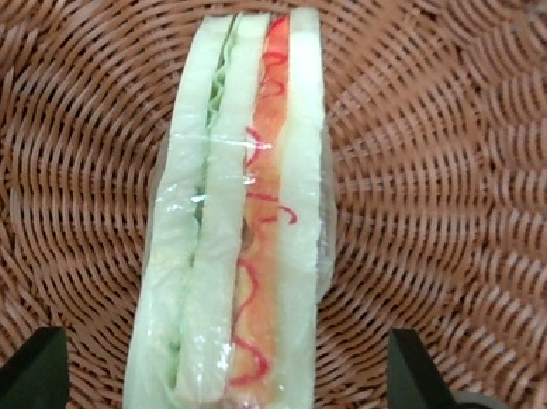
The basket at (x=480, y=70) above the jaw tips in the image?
yes
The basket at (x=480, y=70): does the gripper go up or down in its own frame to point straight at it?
up
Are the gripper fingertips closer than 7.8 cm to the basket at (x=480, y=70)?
no
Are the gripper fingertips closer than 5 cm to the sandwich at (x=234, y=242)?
yes
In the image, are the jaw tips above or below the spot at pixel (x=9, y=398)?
above
